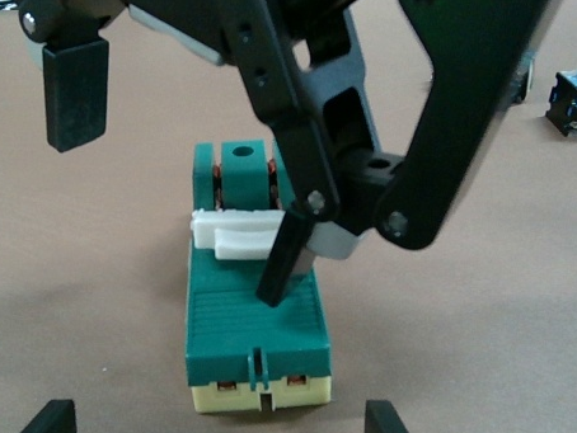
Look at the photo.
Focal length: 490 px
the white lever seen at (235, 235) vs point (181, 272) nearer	white lever seen at (235, 235)
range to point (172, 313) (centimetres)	19
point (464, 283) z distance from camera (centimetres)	20
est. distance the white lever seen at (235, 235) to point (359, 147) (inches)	2
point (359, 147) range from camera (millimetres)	140
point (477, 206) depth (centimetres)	25
